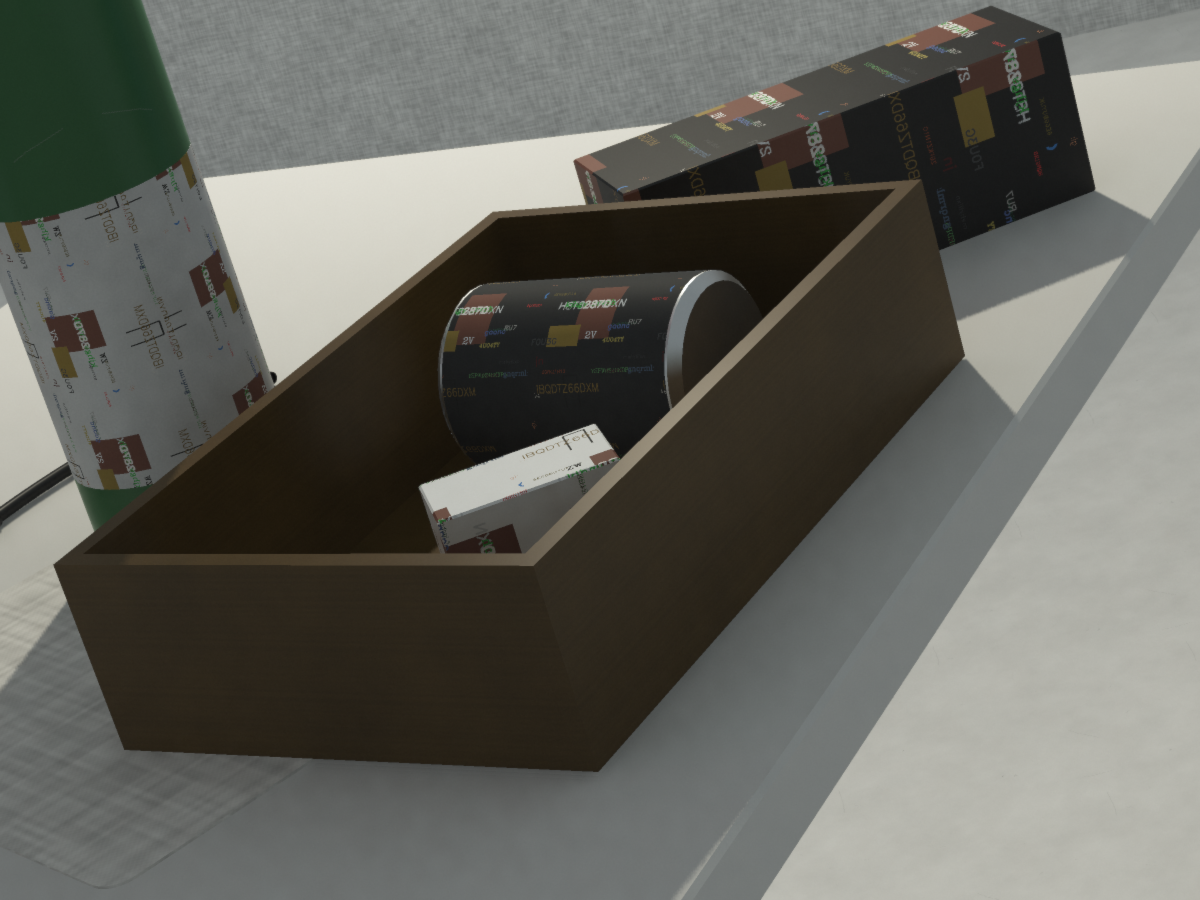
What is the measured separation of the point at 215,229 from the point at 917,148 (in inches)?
11.91

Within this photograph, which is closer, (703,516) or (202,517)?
(703,516)

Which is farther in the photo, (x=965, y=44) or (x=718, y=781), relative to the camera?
(x=965, y=44)

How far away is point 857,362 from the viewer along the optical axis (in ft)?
3.658

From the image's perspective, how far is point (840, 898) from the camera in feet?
8.524

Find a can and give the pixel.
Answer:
(583, 355)

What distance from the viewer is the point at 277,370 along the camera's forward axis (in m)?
1.396

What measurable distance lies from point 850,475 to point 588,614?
0.590 ft

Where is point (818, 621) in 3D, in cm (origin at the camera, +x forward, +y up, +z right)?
(102.0, -5.7, 7.3)

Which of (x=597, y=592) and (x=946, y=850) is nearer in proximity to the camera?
(x=597, y=592)

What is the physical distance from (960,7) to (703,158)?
3.423 meters

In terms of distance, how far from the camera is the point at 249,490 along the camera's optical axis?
1.123m

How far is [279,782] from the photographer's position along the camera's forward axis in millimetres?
1020

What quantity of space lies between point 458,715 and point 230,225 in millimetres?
692

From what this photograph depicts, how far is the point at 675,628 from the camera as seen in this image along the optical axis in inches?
39.59

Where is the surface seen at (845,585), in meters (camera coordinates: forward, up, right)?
(1.039, -0.046, 0.084)

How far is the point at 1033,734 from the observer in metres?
2.759

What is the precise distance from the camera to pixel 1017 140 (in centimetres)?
129.9
